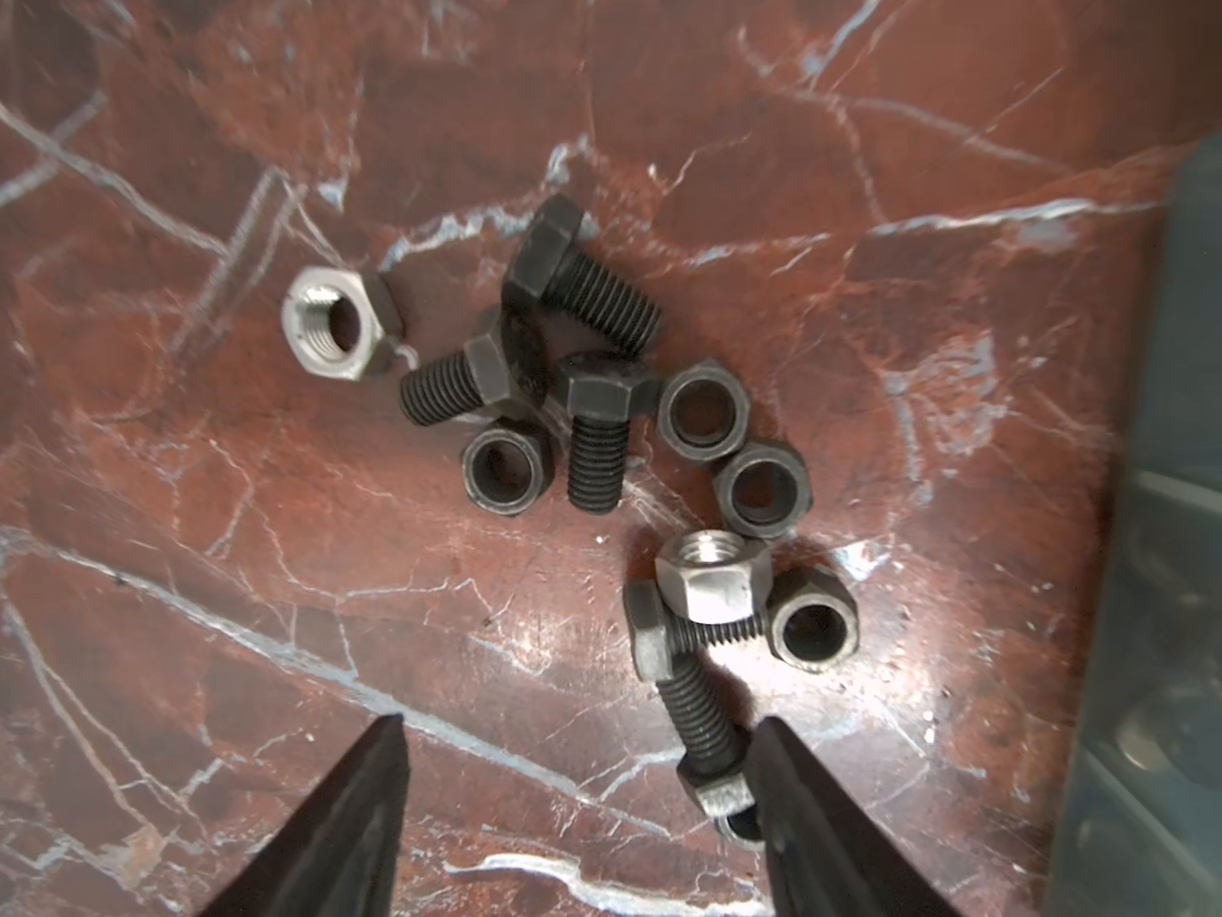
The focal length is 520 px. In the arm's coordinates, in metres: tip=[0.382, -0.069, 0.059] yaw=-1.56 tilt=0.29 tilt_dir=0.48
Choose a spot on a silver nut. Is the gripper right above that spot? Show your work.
Silver nut: pixel (810, 606)
Where the gripper would land: (606, 612)
Offset right in the image ~ 0.054 m
Offset up in the image ~ 0.005 m
Image right, in the arm's axes = (cos(yaw), sin(yaw)) = (cos(-1.56), sin(-1.56)) = (0.011, -1.000)
Image up, in the arm's axes = (-sin(yaw), cos(yaw)) = (1.000, 0.011)
Move = offset right * image right + offset up * image up = 0.054 * (0.011, -1.000) + 0.005 * (1.000, 0.011) = (0.006, -0.054) m
Goal = tip + move = (0.382, -0.069) + (0.006, -0.054) = (0.388, -0.123) m
Length of the move = sqrt(0.006**2 + (-0.054)**2) = 0.054 m
Lined up (within 0.02 m)? 0.054 >= 0.02, so no
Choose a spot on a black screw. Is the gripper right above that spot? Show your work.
Black screw: pixel (555, 275)
Where the gripper would land: (606, 612)
Offset right in the image ~ -0.009 m
Offset up in the image ~ 0.082 m
Image right, in the arm's axes = (cos(yaw), sin(yaw)) = (cos(-1.56), sin(-1.56)) = (0.011, -1.000)
Image up, in the arm's axes = (-sin(yaw), cos(yaw)) = (1.000, 0.011)
Move = offset right * image right + offset up * image up = -0.009 * (0.011, -1.000) + 0.082 * (1.000, 0.011) = (0.082, 0.010) m
Goal = tip + move = (0.382, -0.069) + (0.082, 0.010) = (0.464, -0.059) m
Length of the move = sqrt(0.082**2 + 0.010**2) = 0.083 m
Lined up (within 0.02 m)? 0.083 >= 0.02, so no
